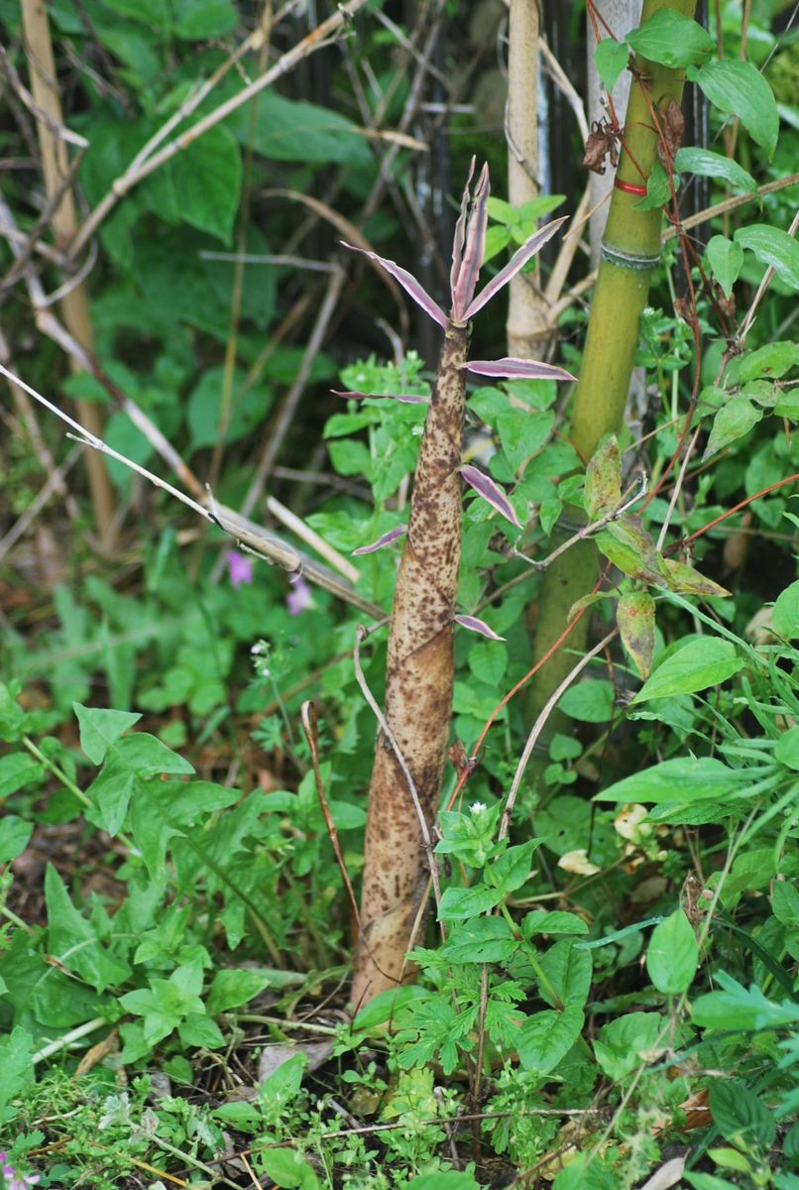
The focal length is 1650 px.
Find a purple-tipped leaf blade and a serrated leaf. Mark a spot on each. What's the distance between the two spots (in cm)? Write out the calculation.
Purple-tipped leaf blade: pixel (472, 249), depth ≈ 104.1 cm
Serrated leaf: pixel (692, 668), depth ≈ 102.5 cm
Gap in the image plane ≈ 29.7 cm
Depth gap = 104.1 - 102.5 = 1.6 cm
Total distance = √(gap in the image plane² + depth gap²) = √(29.7² + 1.6²) = 29.7 cm
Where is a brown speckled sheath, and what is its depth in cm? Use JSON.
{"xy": [413, 685], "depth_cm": 117.2}
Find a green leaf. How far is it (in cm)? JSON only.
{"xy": [678, 781], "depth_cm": 96.3}
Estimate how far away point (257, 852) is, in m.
1.319
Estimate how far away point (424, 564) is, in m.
1.144
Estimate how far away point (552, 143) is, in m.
1.507
